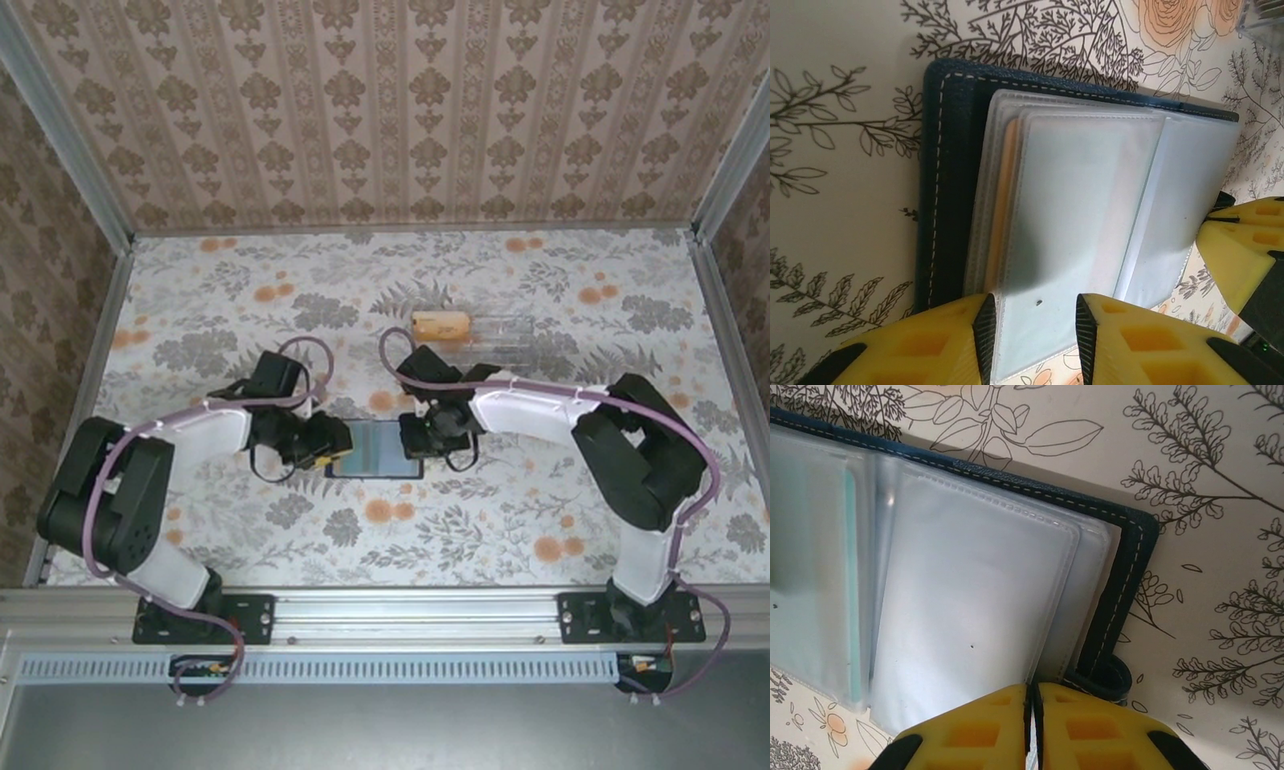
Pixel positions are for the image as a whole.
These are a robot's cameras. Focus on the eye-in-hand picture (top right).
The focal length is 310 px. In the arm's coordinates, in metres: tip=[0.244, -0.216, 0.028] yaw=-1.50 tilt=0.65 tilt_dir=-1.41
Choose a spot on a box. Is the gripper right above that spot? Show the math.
Box: at (1264, 16)
Going straight down, the gripper lands at: (1026, 298)
Gap right in the image ≈ 0.142 m
Gap up in the image ≈ 0.085 m
Image right, in the arm's axes = (cos(yaw), sin(yaw)) = (cos(-1.50), sin(-1.50)) = (0.071, -0.997)
Image up, in the arm's axes = (-sin(yaw), cos(yaw)) = (0.997, 0.071)
Move = gap right × image right + gap up × image up = 0.142 × (0.071, -0.997) + 0.085 × (0.997, 0.071) = (0.095, -0.136) m
New position = tip + move = (0.244, -0.216) + (0.095, -0.136) = (0.339, -0.352) m
Distance to move = √(0.095² + (-0.136)²) = 0.166 m
Lined up (within 0.02 m)? 0.166 ≥ 0.02, so no
